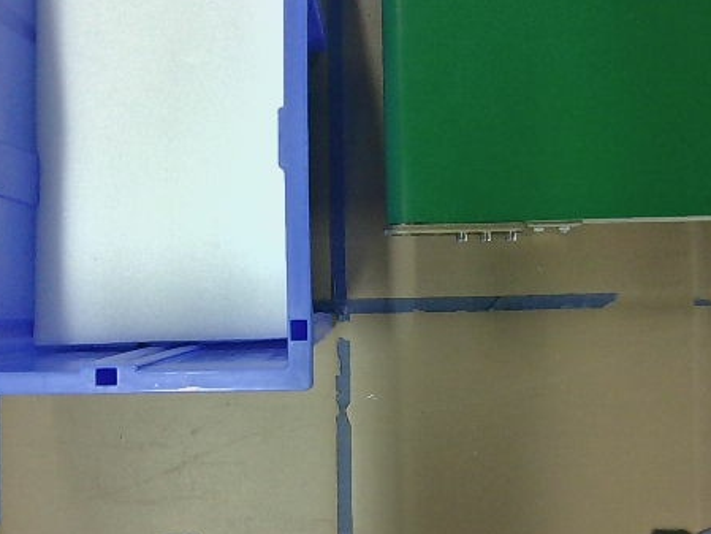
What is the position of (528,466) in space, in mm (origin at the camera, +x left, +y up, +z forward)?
(-116, -134, 488)

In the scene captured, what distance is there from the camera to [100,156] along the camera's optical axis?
47.5 centimetres

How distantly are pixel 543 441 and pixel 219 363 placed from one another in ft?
0.755

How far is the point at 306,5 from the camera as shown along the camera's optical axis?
0.378m

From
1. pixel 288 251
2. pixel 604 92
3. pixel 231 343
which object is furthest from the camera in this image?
pixel 231 343

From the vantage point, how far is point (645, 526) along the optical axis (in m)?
0.483

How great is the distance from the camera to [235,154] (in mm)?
471

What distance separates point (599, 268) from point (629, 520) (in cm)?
17.0

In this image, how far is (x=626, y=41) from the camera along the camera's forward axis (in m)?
0.427

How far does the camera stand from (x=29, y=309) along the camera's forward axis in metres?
0.467

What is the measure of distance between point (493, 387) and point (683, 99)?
0.213 m

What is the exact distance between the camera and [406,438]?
0.492 metres

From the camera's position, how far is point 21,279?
46.0 centimetres

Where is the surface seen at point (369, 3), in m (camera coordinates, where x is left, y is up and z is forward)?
(-0.010, 0.179, 0.503)

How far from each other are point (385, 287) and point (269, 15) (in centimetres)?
19.2

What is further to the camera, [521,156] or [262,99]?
[262,99]

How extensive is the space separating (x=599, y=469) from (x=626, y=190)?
0.626ft

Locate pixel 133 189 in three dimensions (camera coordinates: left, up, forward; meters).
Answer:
(0.142, 0.050, 0.473)

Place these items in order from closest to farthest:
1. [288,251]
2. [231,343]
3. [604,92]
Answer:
[288,251]
[604,92]
[231,343]

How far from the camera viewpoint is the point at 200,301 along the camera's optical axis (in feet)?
1.533

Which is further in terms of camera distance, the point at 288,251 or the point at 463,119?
the point at 463,119

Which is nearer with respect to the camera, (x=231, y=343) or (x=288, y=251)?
(x=288, y=251)
